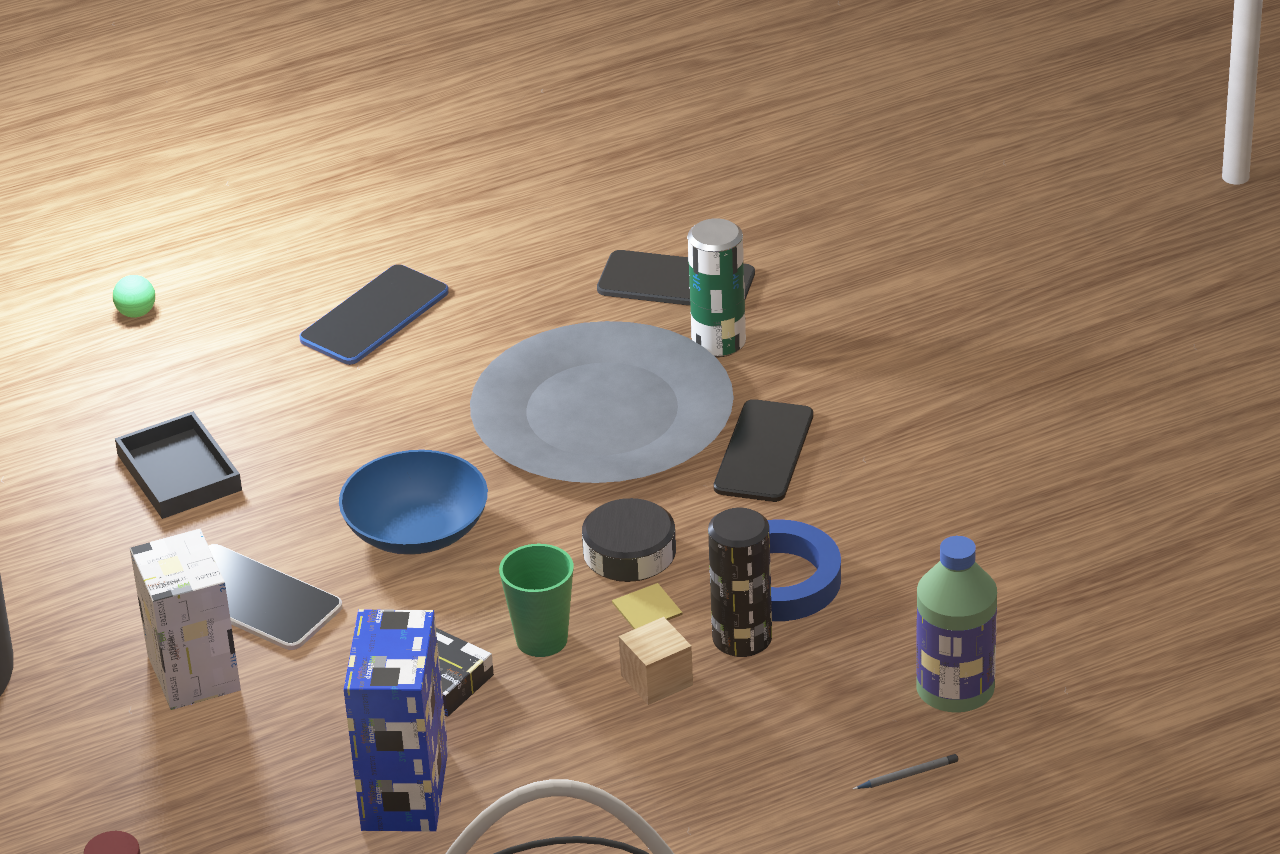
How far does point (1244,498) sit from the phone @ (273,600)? Taking depth into account, the phone @ (273,600) and point (1244,498) are 0.90 m apart.
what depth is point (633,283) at Point (633,283) sits 3.61 m from the camera.
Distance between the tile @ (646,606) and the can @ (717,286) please The Euclidean distance from the tile @ (646,606) to the can @ (717,286) measures 0.38 m.
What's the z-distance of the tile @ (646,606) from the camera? The z-distance from the camera to the tile @ (646,606) is 3.23 m.
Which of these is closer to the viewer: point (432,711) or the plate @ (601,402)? Checking point (432,711) against the plate @ (601,402), the one with less depth is point (432,711).
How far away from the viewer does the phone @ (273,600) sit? The range from the camera to the phone @ (273,600) is 3.25 m.
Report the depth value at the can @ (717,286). The estimated depth of the can @ (717,286) from the camera is 3.46 m.
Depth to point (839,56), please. Along the camera's viewing axis, point (839,56) is 3.94 m out.
